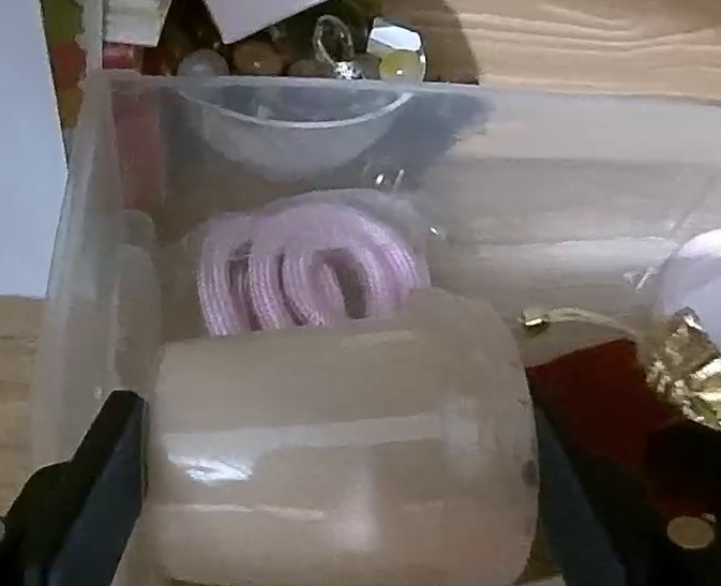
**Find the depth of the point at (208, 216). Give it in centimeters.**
Around 21.6 cm.

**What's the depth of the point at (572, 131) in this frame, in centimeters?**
Approximately 22.8 cm.

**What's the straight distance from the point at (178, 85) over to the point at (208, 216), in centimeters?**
Straight line: 5.4 cm.

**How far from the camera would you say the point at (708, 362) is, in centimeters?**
About 17.9 cm.

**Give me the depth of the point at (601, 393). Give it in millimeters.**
Estimated at 186 mm.

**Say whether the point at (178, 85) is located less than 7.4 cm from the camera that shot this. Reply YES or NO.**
NO.

